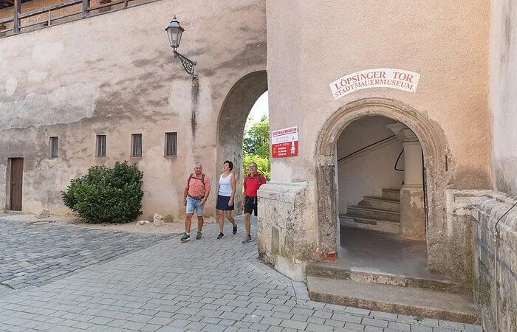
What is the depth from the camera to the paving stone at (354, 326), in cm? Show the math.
Edge pixels: (343, 325), (364, 329)
True size across the view ≈ 21.7 cm
Size in pixels = √((364 - 343)² + (329 - 325)²) = 21 px
Focal length ≈ 340 px
Depth = focal length × true size / size in pixels = 340 × 21.7 / 21 = 351.3 cm
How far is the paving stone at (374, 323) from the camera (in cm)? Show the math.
Edge pixels: (361, 320), (387, 325)
True size across the view ≈ 26.6 cm
Size in pixels = √((387 - 361)² + (325 - 320)²) = 26 px
Depth = focal length × true size / size in pixels = 340 × 26.6 / 26 = 347.8 cm
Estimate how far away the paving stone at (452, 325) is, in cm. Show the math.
Edge pixels: (437, 325), (464, 328)
True size across the view ≈ 26.5 cm
Size in pixels = √((464 - 437)² + (328 - 325)²) = 27 px
Depth = focal length × true size / size in pixels = 340 × 26.5 / 27 = 333.7 cm
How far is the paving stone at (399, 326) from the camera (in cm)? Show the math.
Edge pixels: (385, 328), (411, 328)
True size across the view ≈ 26.1 cm
Size in pixels = 411 - 385 = 26 px
Depth = focal length × true size / size in pixels = 340 × 26.1 / 26 = 341.3 cm
